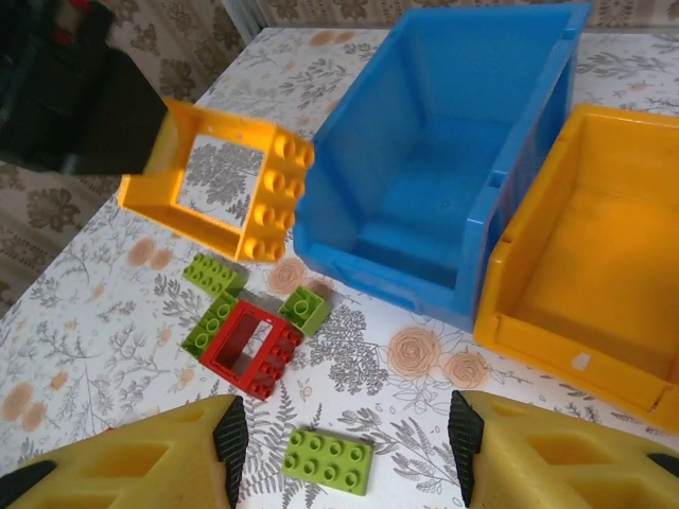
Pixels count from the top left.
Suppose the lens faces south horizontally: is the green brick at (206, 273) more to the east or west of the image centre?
East.
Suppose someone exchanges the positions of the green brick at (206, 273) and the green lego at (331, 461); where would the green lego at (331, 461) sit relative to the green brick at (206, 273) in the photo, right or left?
Left.
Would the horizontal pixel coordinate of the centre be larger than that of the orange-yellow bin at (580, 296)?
No.
